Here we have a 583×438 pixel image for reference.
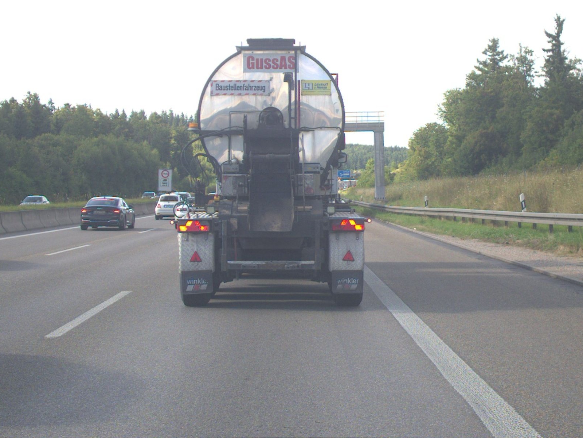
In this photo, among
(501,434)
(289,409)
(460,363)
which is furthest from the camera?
(460,363)

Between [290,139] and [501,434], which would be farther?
[290,139]

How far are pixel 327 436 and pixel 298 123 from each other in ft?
29.6

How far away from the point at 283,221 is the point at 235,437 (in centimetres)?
822

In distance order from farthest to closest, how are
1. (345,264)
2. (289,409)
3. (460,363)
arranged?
(345,264), (460,363), (289,409)

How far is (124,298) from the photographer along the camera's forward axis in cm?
1797

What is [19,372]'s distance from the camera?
10.6 meters

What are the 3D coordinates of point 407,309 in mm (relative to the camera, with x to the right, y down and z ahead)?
(1530, 1180, 16445)

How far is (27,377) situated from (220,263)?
580 cm

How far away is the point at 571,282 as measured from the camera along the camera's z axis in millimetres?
21884

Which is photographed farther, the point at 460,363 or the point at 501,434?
the point at 460,363

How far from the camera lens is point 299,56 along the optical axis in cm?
1639

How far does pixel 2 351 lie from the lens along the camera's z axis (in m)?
12.1

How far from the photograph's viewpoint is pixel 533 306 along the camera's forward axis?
16912 millimetres

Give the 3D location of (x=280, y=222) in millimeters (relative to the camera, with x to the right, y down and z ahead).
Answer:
(-142, 45, 15988)

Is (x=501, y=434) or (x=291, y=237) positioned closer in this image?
(x=501, y=434)

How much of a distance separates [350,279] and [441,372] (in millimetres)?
5390

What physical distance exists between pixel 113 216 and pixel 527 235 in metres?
19.1

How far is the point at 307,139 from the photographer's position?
1657 centimetres

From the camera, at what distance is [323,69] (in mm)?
16558

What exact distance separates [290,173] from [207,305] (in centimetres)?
205

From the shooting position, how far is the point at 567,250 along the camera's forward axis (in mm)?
31076

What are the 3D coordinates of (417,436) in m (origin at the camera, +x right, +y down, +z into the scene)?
(0.80, 1.36, 7.89)
